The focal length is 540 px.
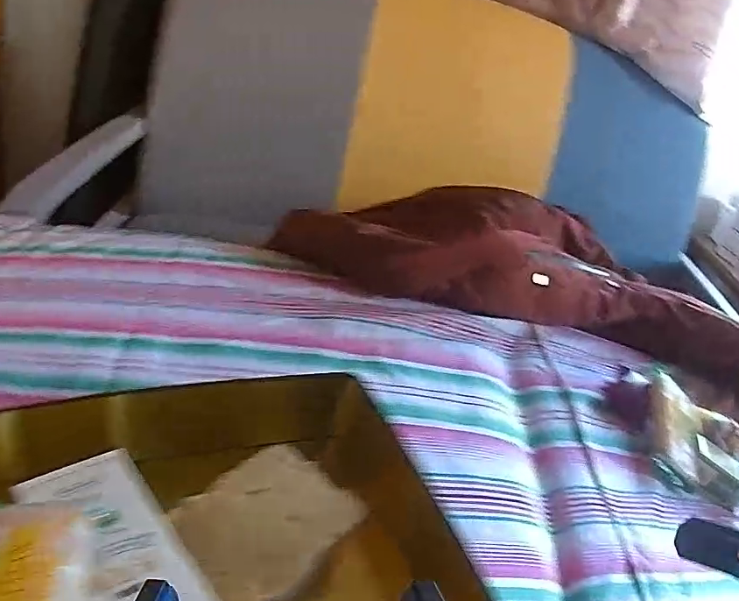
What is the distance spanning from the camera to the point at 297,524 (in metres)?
0.211

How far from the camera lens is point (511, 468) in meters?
0.335

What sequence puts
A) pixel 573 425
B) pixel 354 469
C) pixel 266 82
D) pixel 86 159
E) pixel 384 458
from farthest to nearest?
pixel 266 82, pixel 86 159, pixel 573 425, pixel 354 469, pixel 384 458

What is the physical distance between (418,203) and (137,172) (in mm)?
599

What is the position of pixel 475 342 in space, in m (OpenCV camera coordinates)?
(0.091, 0.033, 0.455)

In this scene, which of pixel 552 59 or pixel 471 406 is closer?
pixel 471 406

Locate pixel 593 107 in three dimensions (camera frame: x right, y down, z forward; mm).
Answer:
(438, -400, 951)

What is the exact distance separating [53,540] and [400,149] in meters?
0.900

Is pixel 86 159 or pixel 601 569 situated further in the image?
pixel 86 159

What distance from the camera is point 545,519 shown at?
314mm

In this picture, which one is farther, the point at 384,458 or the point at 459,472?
the point at 459,472

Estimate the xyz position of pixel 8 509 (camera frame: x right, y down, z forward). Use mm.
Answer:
(-128, 68, 149)

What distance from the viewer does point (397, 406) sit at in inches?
13.87

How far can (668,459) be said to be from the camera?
363 mm

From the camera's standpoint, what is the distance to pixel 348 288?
47.0cm

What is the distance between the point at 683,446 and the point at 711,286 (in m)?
0.788

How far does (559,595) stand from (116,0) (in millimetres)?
1148

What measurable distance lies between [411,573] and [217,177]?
2.807ft

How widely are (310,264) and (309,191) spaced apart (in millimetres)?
510

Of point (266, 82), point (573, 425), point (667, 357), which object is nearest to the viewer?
point (573, 425)

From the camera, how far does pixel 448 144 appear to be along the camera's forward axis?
0.955 meters

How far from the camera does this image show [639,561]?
0.290 metres

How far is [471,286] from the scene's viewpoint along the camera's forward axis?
0.466 m
